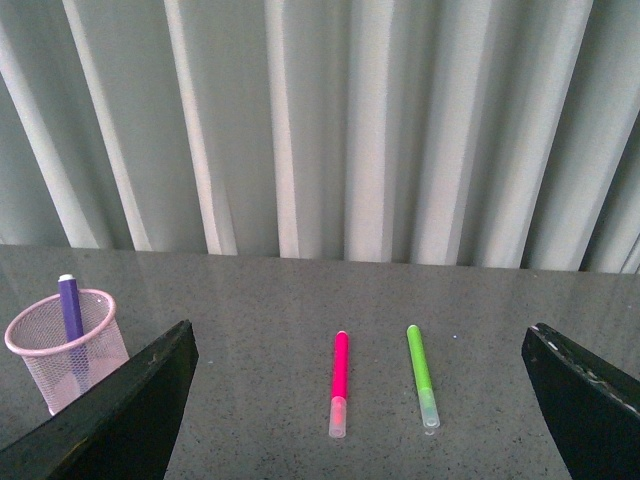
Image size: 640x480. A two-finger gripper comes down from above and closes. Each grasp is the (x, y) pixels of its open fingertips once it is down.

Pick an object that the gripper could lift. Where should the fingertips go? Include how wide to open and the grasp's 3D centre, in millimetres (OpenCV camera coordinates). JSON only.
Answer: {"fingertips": [[402, 372], [439, 373]], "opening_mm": 40, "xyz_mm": [110, 141, 436]}

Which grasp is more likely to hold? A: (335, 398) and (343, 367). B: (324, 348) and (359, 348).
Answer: B

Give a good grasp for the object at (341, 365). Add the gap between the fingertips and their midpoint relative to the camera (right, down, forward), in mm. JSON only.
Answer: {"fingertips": [[323, 371], [357, 373]], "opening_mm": 38, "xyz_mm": [22, 140, 438]}

